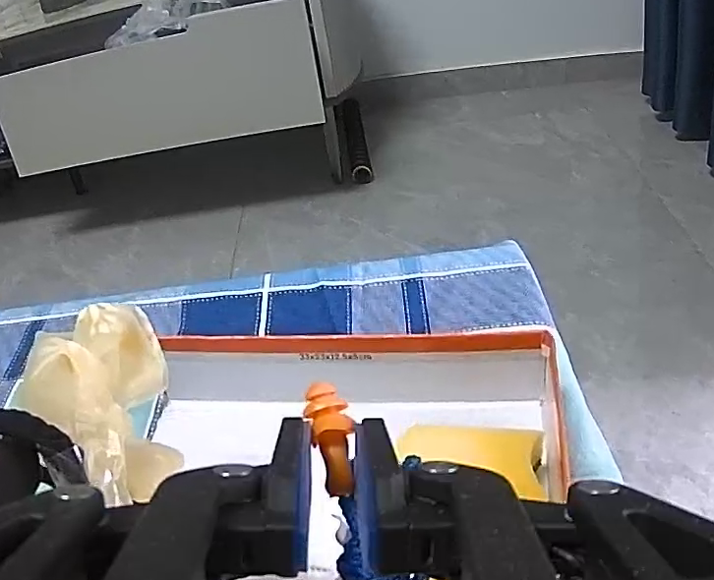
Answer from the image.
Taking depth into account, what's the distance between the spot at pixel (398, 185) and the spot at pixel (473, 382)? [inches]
42.9 inches.
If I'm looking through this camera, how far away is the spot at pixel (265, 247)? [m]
1.336 metres.
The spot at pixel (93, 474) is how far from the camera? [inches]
7.0 inches.
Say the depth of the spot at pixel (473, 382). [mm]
395 millimetres.
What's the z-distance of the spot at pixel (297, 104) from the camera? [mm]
1267 millimetres.
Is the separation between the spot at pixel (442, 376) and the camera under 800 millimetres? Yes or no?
Yes.
